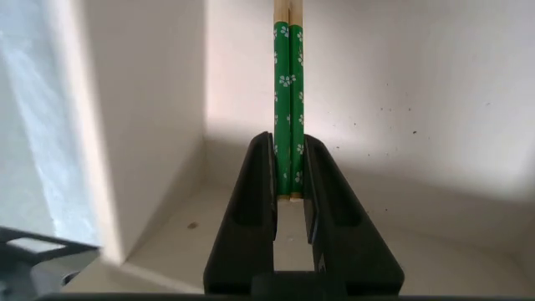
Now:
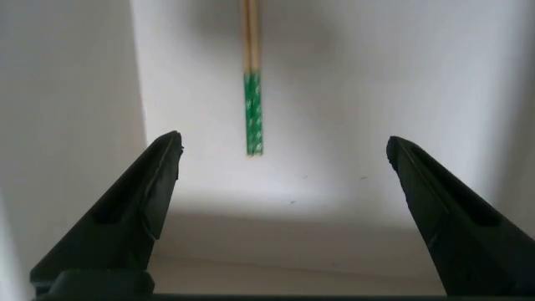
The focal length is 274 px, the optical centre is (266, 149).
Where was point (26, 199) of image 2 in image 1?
[103, 96]
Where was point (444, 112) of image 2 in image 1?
[528, 67]
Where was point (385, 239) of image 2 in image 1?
[424, 194]
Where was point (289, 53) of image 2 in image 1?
out of view
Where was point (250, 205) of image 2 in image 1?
hidden
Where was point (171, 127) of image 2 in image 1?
[227, 53]
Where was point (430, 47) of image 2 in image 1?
out of view
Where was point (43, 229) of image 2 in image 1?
[115, 127]
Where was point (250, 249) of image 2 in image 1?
hidden
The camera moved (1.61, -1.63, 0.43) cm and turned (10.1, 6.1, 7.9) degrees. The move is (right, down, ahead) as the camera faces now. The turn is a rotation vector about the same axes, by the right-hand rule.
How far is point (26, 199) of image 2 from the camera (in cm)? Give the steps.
In image 1: (103, 96)
Lens distortion: small
With the camera's turn undone = (103, 96) rotated by (-10.1, -6.1, -7.9) degrees = (60, 169)
Shift in x = 60 - 26 = 34 px
Pixels from centre = 60 - 266 = -206 px
Depth = (focal length * move right - pixels from centre * move ahead) / shift = (274 * 1.61 - (-206) * 0.43) / 34 = (441.14 - (-88.58)) / 34 = 529.72 / 34 = 15.6 cm
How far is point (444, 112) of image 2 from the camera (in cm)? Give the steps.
In image 1: (528, 67)
Lens distortion: small
With the camera's turn undone = (528, 67) rotated by (-10.1, -6.1, -7.9) degrees = (459, 93)
Shift in y = 93 - 112 = -19 px
Pixels from centre = 93 - 149 = -56 px
Depth = (focal length * move down - pixels from centre * move ahead) / shift = (274 * (-1.63) - (-56) * 0.43) / (-19) = (-446.62 - (-24.08)) / (-19) = -422.54 / (-19) = 22.2 cm
